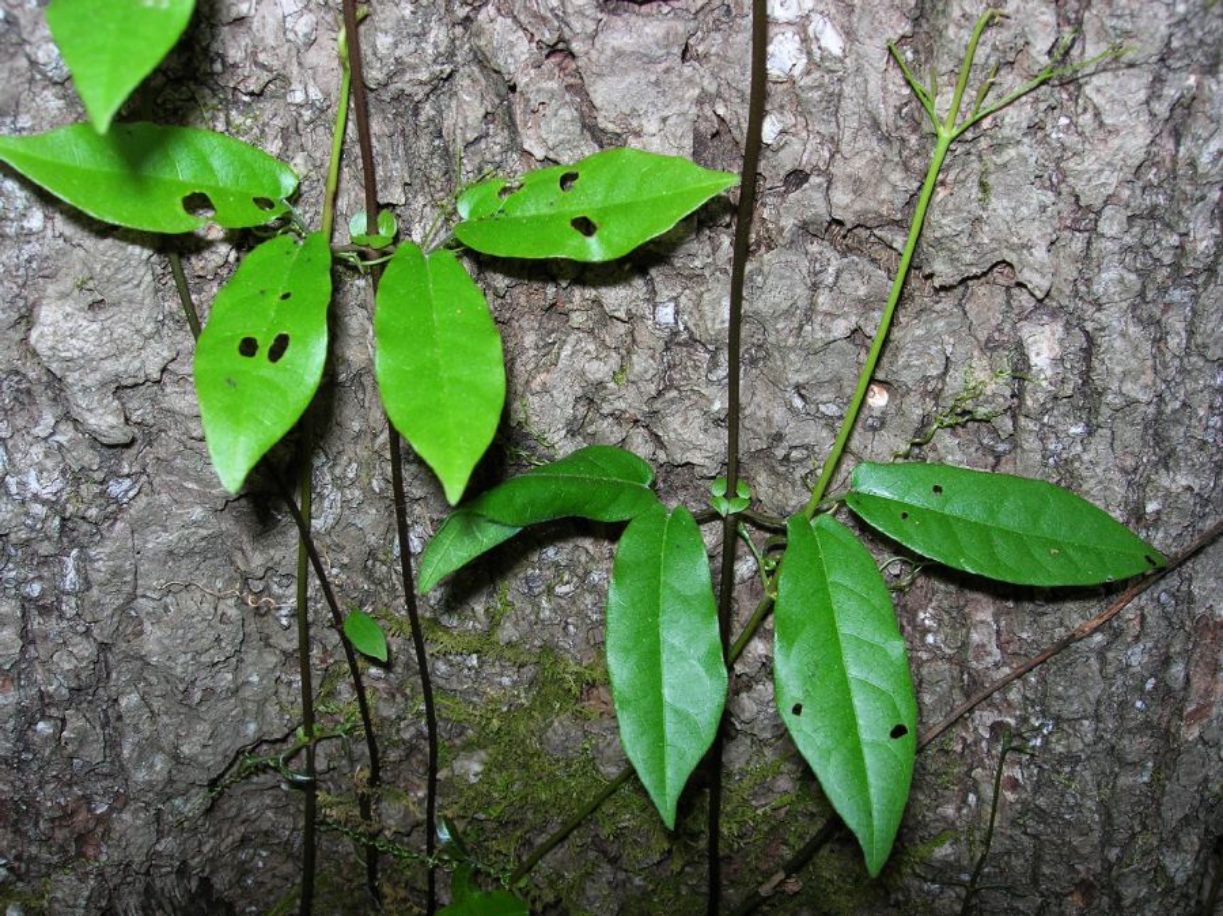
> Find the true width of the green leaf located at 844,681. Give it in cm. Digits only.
4
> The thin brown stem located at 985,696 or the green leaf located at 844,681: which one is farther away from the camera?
thin brown stem
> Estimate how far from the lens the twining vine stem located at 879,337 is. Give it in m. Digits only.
0.35
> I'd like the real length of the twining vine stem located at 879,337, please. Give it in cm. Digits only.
28
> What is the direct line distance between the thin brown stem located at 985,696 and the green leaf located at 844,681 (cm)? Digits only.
8
